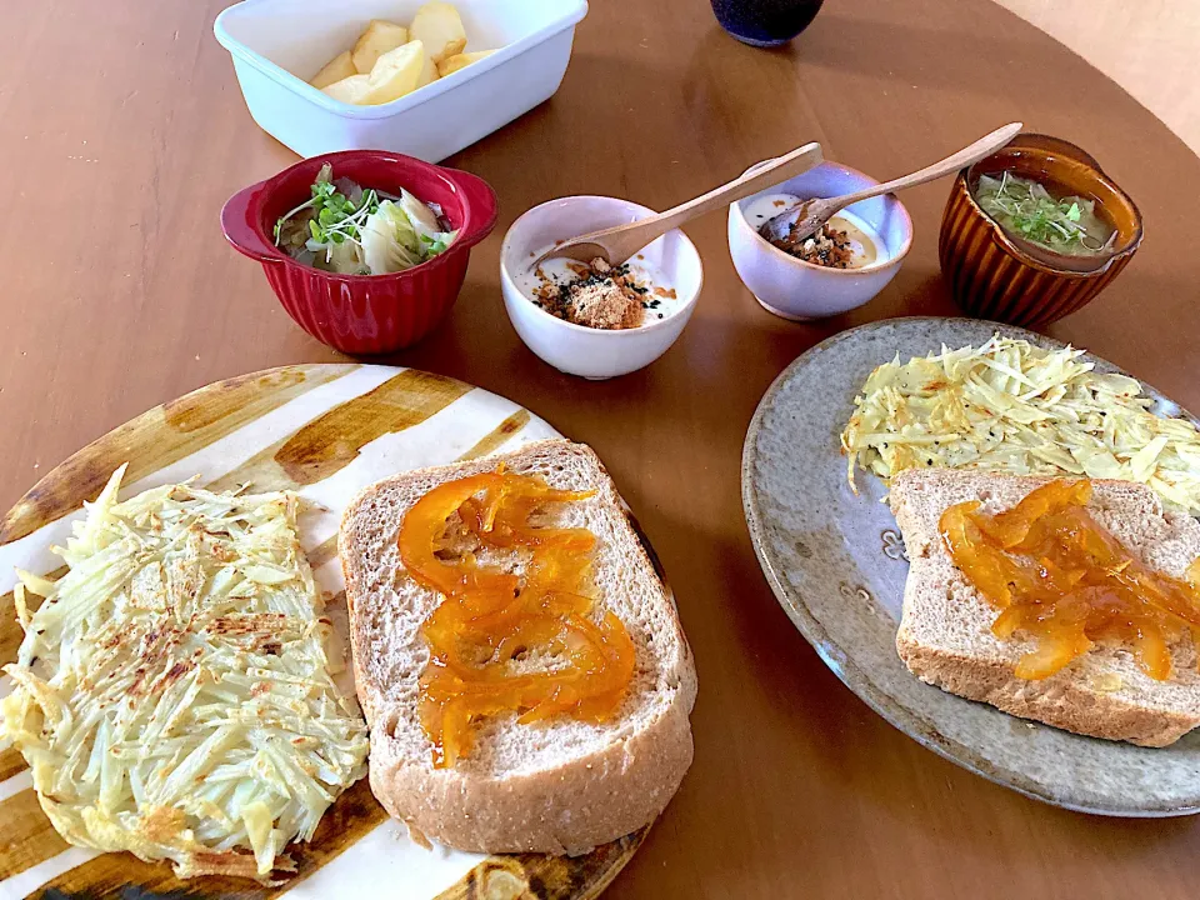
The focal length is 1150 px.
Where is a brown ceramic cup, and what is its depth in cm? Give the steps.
Position in the image: (1018, 261)
Edge pixels: (955, 299), (1110, 179)
Size in the image = √((1110 − 955)² + (299 − 179)²) = 196 px
Actual size ≈ 9.2 cm
Depth = focal length × actual size / size in the image = 1150 × 9.2 / 196 = 54.0 cm
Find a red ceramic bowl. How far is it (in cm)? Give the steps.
Position in the image: (364, 295)
Edge pixels: (226, 238), (486, 235)
Size in the image = √((486 − 226)² + (238 − 235)²) = 260 px
Actual size ≈ 10.8 cm
Depth = focal length × actual size / size in the image = 1150 × 10.8 / 260 = 47.8 cm
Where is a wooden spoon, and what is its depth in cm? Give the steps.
Position in the image: (683, 214)
Edge pixels: (530, 266), (820, 154)
Size in the image = √((820 − 530)² + (266 − 154)²) = 311 px
Actual size ≈ 13.8 cm
Depth = focal length × actual size / size in the image = 1150 × 13.8 / 311 = 51.0 cm
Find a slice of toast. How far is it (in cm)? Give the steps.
Position in the image: (513, 755)
Edge pixels: (415, 474), (599, 841)
Size in the image = √((599 − 415)² + (841 − 474)²) = 411 px
Actual size ≈ 14.1 cm
Depth = focal length × actual size / size in the image = 1150 × 14.1 / 411 = 39.5 cm
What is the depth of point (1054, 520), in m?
0.455
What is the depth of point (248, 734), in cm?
39.1
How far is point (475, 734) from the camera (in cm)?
39.4
